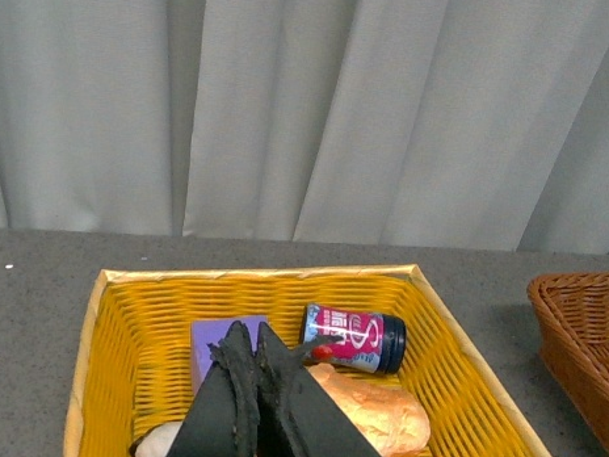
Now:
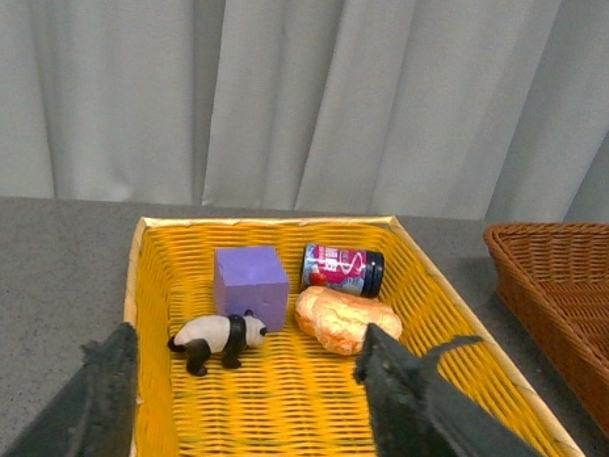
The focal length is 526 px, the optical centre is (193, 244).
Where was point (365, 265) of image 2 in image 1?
[382, 336]
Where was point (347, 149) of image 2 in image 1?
[357, 172]
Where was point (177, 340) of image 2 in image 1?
[139, 455]
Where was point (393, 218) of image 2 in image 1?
[414, 267]
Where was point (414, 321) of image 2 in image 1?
[443, 413]
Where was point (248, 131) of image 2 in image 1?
[237, 152]
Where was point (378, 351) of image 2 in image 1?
on the gripper
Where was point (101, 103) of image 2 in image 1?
[57, 117]
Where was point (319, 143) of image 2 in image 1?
[324, 166]
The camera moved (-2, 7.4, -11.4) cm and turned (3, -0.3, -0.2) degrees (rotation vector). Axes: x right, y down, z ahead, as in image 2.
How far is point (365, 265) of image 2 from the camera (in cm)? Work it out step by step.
Match in image 1: (382, 336)
Lens distortion: small
With the camera's turn undone = (382, 336) rotated by (-3, 0.3, 0.2) degrees = (387, 366)
Parallax in y = 366 - 265 = 101 px
Pixels from centre = 366 - 244 = 122 px
Depth = (focal length * move down - pixels from centre * move ahead) / parallax = (526 * 7.4 - 122 * (-11.4)) / 101 = (3892.4 - (-1390.8)) / 101 = 5283.2 / 101 = 52.3 cm
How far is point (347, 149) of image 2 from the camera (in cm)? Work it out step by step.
Match in image 1: (357, 172)
Lens distortion: small
With the camera's turn undone = (357, 172) rotated by (-3, 0.3, 0.2) degrees = (359, 200)
Parallax in y = 200 - 149 = 51 px
Pixels from centre = 200 - 244 = -44 px
Depth = (focal length * move down - pixels from centre * move ahead) / parallax = (526 * 7.4 - (-44) * (-11.4)) / 51 = (3892.4 - 501.6) / 51 = 3390.8 / 51 = 66.5 cm
